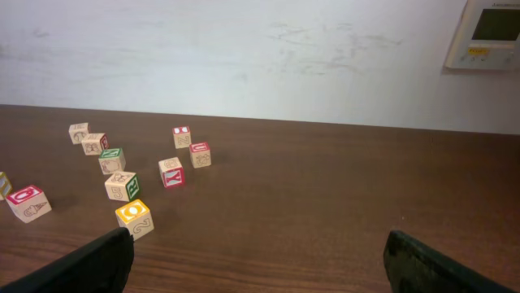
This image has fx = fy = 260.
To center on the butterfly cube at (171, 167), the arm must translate left.
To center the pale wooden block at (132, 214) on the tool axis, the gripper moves 14.5 cm to the left and 12.7 cm down.
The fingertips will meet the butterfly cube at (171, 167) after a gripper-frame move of 12.9 cm to the left, 11.9 cm down and 26.7 cm forward.
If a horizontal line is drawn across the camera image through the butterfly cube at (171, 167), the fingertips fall below it.
